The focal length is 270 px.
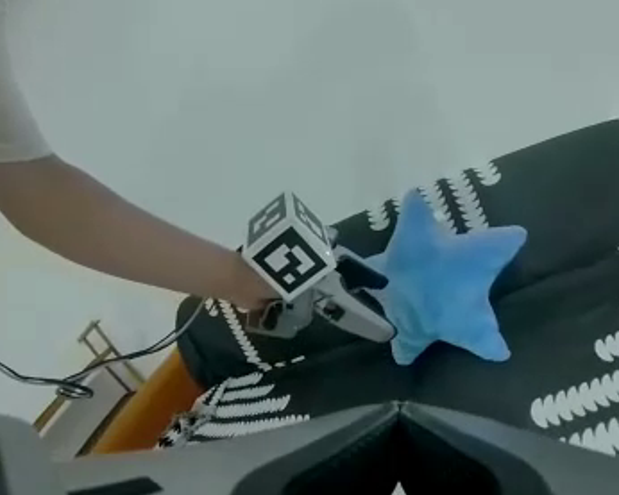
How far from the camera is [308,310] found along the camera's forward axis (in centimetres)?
29.4

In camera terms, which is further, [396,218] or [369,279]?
[396,218]

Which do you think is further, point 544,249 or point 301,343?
point 301,343

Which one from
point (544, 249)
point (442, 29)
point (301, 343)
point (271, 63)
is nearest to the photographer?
point (544, 249)

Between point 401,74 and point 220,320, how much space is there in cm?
82.5

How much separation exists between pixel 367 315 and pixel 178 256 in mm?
210

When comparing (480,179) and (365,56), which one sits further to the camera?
(365,56)

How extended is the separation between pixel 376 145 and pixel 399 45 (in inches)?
9.20

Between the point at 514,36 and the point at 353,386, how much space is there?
0.85m

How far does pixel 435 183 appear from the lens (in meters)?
0.57

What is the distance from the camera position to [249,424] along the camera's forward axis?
600 mm

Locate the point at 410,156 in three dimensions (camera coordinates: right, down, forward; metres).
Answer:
(0.221, -0.216, 0.592)

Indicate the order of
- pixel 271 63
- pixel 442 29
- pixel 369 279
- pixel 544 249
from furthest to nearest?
1. pixel 271 63
2. pixel 442 29
3. pixel 544 249
4. pixel 369 279

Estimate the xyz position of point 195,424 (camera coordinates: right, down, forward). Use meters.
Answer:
(-0.359, 0.490, 0.725)

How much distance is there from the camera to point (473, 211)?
1.642 ft

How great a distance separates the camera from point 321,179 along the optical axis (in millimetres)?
683

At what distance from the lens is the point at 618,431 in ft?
0.45

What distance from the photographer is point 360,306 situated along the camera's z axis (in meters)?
0.29

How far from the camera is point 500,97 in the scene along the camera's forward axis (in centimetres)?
47.5

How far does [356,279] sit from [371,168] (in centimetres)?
34.8

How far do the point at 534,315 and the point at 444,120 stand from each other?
464mm

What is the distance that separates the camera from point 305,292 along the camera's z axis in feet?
0.93

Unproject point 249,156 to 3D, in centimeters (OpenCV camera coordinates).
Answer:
(-15.9, -23.2, 72.6)
